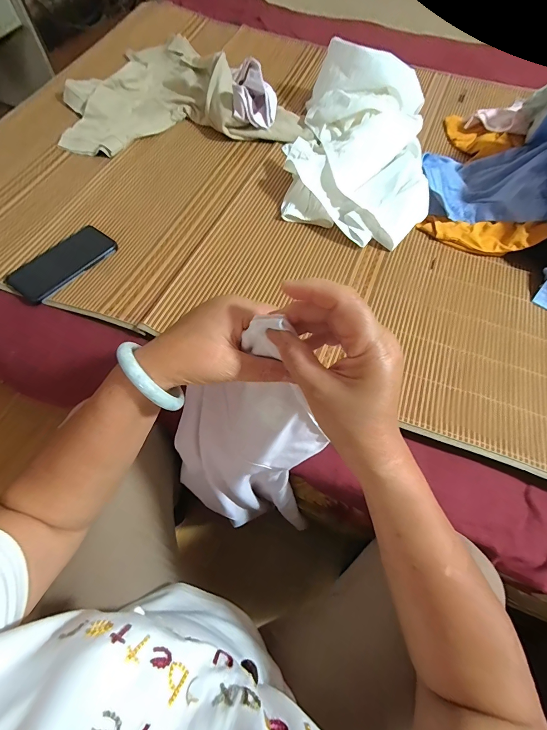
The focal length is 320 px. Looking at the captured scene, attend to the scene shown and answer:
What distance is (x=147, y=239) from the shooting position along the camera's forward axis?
1.815ft

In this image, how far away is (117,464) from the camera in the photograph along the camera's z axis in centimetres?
31.0

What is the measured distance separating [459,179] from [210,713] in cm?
80.8

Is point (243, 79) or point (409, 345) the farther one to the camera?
point (243, 79)

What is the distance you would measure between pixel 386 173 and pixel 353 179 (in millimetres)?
63

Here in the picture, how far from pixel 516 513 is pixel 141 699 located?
0.423 meters

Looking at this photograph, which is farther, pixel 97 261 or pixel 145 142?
pixel 145 142

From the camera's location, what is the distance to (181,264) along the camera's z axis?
1.747ft

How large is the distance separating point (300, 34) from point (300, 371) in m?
1.147

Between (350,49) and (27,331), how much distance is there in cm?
76.7

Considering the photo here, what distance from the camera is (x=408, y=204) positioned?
0.555m

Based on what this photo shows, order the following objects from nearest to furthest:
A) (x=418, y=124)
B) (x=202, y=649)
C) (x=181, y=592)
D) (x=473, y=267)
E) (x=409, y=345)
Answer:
(x=202, y=649)
(x=181, y=592)
(x=409, y=345)
(x=473, y=267)
(x=418, y=124)

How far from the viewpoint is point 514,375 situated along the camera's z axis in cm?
46.0

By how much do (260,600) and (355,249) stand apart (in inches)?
28.52

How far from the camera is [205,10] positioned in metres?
0.887

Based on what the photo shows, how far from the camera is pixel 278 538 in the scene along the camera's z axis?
71.4 cm

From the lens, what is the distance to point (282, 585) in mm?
674

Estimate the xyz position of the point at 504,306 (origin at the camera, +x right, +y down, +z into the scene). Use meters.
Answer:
(0.373, -0.095, 0.520)

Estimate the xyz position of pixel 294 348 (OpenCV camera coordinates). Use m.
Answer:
(0.016, -0.012, 0.234)

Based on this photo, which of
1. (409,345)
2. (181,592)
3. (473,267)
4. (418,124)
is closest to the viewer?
(181,592)

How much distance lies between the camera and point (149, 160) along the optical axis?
0.636 metres

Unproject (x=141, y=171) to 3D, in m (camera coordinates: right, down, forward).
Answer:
(-0.256, -0.375, 0.625)
